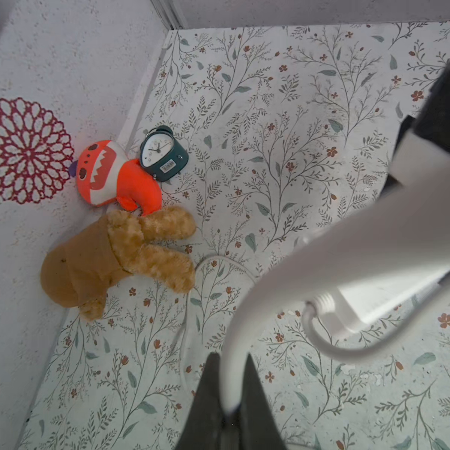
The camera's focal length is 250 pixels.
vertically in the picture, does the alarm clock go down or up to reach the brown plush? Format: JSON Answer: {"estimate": "down"}
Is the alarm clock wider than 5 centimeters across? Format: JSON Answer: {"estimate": true}
